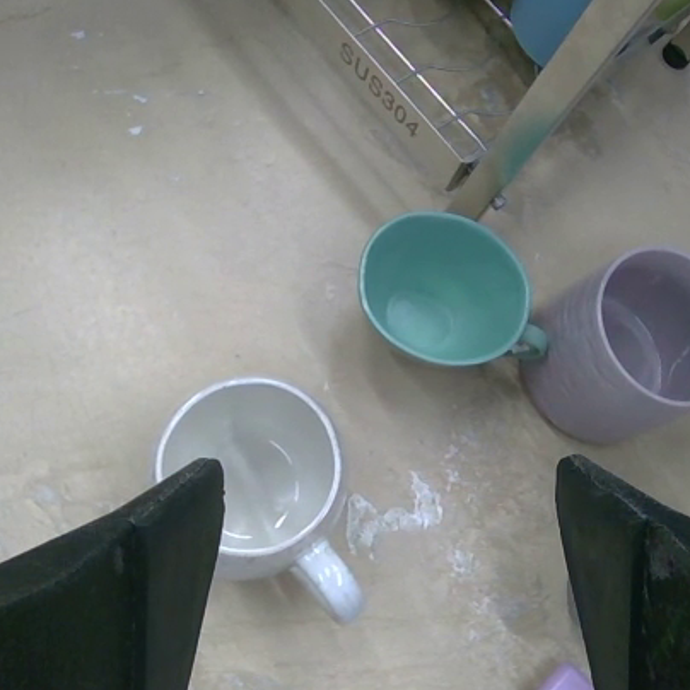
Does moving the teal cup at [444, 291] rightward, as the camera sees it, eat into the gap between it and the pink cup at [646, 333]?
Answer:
yes
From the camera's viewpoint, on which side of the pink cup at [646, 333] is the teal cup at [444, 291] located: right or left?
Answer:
left
